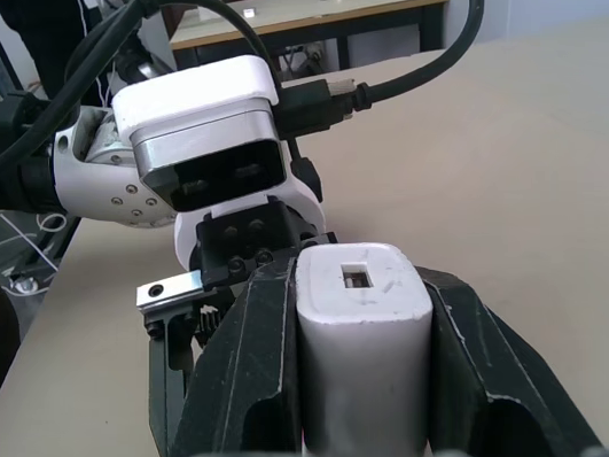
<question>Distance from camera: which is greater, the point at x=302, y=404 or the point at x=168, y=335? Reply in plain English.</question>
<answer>I'd go with the point at x=168, y=335.</answer>
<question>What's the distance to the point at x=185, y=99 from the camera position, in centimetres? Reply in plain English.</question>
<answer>13.0 cm, roughly.</answer>
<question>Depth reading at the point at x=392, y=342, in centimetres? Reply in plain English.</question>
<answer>Around 6.9 cm.</answer>
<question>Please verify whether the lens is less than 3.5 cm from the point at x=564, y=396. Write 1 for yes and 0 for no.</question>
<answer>0</answer>
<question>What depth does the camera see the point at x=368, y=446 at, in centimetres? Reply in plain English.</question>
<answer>Maybe 7.6 cm.</answer>
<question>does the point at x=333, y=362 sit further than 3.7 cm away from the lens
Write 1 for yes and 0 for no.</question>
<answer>1</answer>
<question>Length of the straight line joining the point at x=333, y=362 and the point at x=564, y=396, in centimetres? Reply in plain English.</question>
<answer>Best guess: 3.3 cm.</answer>
